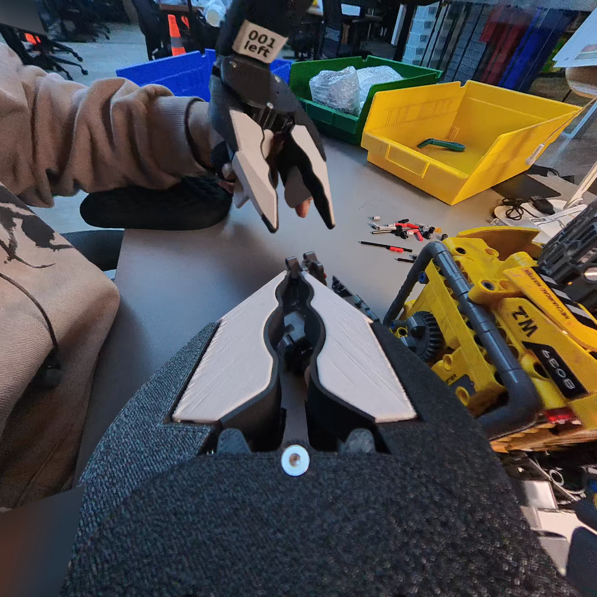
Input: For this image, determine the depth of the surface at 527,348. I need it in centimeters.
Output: 9 cm
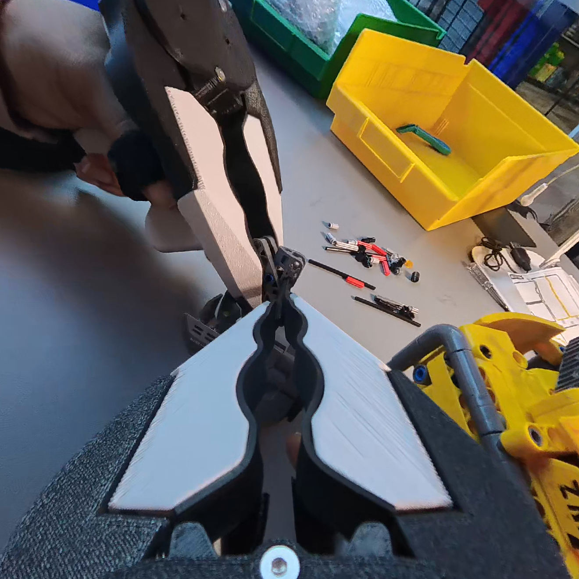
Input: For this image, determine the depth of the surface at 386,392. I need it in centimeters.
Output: 9 cm
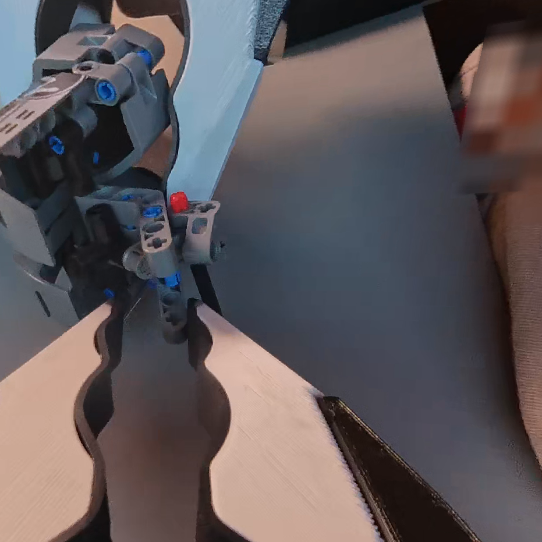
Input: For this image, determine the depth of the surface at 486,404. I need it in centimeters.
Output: 19 cm
